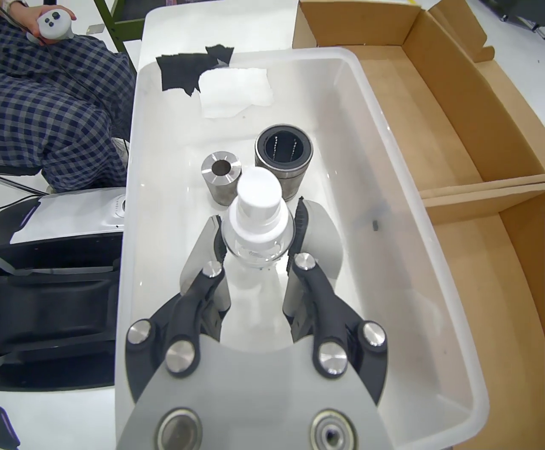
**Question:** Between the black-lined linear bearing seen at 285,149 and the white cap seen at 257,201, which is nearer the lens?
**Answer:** the white cap

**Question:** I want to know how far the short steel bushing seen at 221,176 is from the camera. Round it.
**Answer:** 19 centimetres

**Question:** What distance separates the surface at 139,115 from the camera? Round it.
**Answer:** 17 centimetres

